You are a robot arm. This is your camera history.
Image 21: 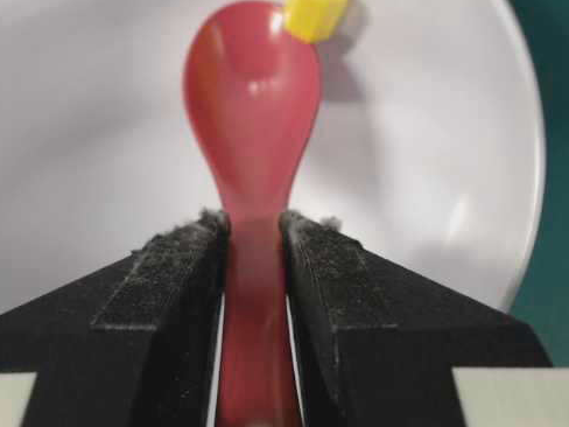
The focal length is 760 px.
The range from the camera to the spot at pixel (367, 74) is 22.6 centimeters.
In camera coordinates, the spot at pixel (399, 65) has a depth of 21.7 centimeters.
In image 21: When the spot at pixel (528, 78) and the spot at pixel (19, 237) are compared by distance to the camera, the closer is the spot at pixel (528, 78).
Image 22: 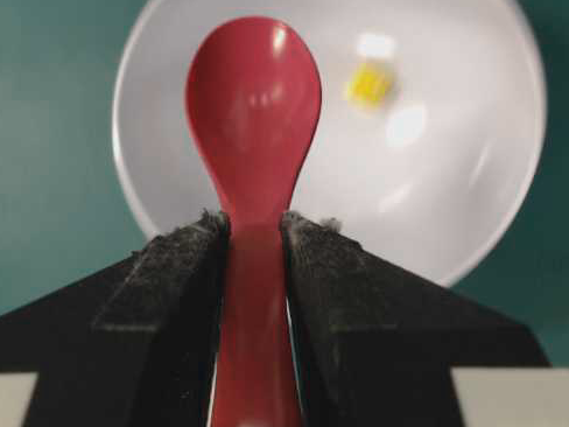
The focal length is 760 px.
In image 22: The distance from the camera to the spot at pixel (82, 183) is 34.9 centimeters.
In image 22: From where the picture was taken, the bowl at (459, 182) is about 29.8 centimeters away.
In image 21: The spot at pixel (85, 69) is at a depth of 22.6 centimeters.
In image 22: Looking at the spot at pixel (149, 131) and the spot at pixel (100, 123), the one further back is the spot at pixel (100, 123).
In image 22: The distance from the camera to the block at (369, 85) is 31.9 centimeters.
